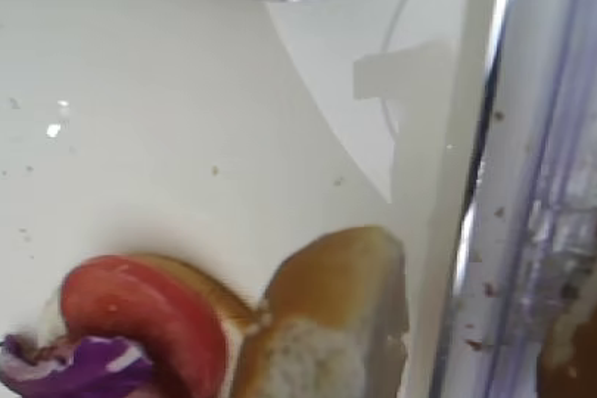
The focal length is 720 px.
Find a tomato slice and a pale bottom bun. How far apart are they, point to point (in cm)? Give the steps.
Tomato slice: pixel (114, 295), depth ≈ 21.7 cm
Pale bottom bun: pixel (317, 379), depth ≈ 9.3 cm
Difference in the image plane ≈ 5.5 cm
Depth difference = 21.7 - 9.3 = 12.4 cm
Distance = sqrt(difference in the image plane^2 + depth difference^2) = sqrt(5.5^2 + 12.4^2) = 13.6 cm
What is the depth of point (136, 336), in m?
0.222
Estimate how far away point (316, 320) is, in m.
0.095
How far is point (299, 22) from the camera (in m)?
0.187
